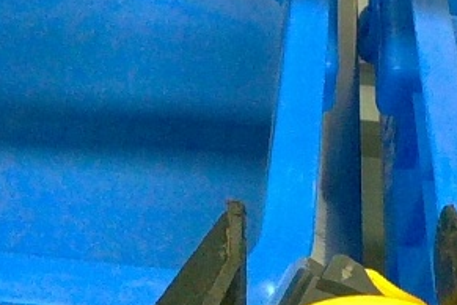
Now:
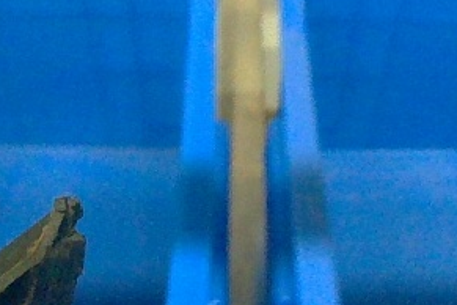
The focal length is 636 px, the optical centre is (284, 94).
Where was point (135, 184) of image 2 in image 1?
[226, 24]
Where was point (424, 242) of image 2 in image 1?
out of view
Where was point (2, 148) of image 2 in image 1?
out of view
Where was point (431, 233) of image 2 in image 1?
out of view
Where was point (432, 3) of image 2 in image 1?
out of view
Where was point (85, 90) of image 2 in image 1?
out of view
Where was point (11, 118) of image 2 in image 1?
out of view
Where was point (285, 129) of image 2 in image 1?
out of view
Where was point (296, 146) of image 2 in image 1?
out of view
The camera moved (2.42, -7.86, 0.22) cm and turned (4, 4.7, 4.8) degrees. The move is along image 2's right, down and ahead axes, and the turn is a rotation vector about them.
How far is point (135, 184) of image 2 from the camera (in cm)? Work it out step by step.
Match in image 1: (226, 24)
Lens distortion: small
Without the rotation = (226, 24) rotated by (-4, -4.7, -4.8) degrees = (169, 75)
Disparity in y = 75 - 184 = -109 px
Pixels from centre = 75 - 94 = -19 px
Depth = (focal length × move down - pixels from centre × move ahead) / disparity = (636 × (-7.86) - (-19) × 0.22) / (-109) = (-4998.96 - (-4.18)) / (-109) = -4994.78 / (-109) = 45.8 cm
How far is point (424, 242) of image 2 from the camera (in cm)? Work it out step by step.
Match in image 1: out of view, so can't triangulate
Estimated depth ≈ 44.9 cm
